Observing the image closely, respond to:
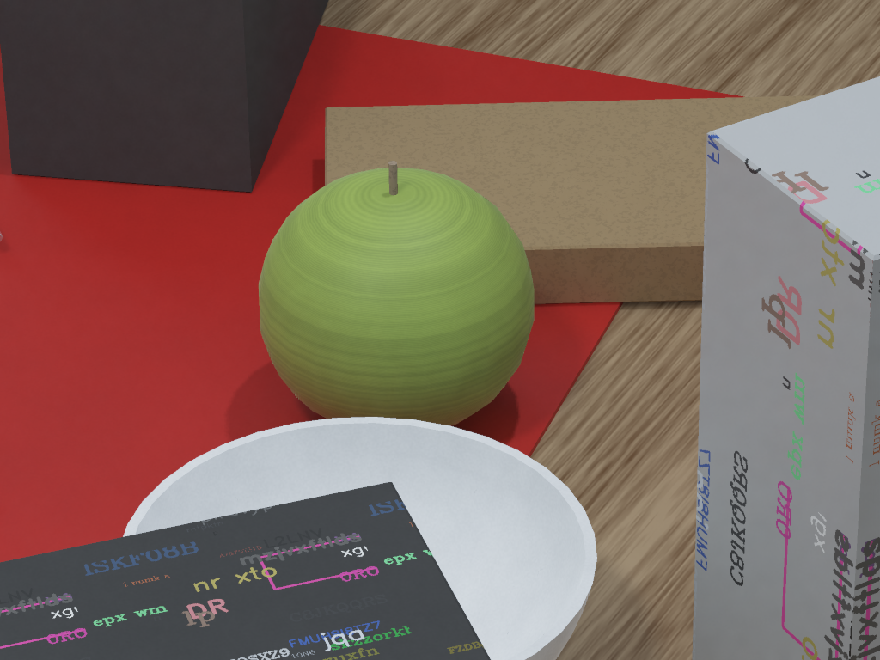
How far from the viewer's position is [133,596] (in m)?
0.749

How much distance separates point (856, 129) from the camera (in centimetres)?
91.1

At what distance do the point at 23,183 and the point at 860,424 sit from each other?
1.448ft

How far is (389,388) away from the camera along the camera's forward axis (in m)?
1.090

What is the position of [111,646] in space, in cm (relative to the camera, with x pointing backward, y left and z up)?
(-73.6, 6.4, -6.1)

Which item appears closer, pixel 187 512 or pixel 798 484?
pixel 798 484

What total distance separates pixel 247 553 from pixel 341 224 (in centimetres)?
34.2

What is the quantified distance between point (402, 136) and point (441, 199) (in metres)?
0.136

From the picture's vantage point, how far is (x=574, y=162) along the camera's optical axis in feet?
3.999

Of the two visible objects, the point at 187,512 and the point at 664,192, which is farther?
the point at 664,192

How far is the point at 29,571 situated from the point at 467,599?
307 millimetres

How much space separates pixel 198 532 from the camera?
2.515ft

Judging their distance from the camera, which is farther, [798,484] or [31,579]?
[798,484]

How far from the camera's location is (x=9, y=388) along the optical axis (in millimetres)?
1155

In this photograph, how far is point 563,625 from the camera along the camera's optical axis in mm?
982

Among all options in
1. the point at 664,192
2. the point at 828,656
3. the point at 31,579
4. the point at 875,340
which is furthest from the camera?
the point at 664,192

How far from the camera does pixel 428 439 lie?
1.058 metres

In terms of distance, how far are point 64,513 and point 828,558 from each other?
0.271 m

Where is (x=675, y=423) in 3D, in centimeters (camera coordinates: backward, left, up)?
(-113.7, -7.1, -2.8)

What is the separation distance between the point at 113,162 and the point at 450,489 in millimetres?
242

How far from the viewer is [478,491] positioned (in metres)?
1.055

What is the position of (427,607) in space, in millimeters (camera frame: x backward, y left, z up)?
(-745, 2, -54)

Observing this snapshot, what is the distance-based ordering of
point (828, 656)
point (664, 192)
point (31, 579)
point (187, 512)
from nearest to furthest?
1. point (31, 579)
2. point (828, 656)
3. point (187, 512)
4. point (664, 192)
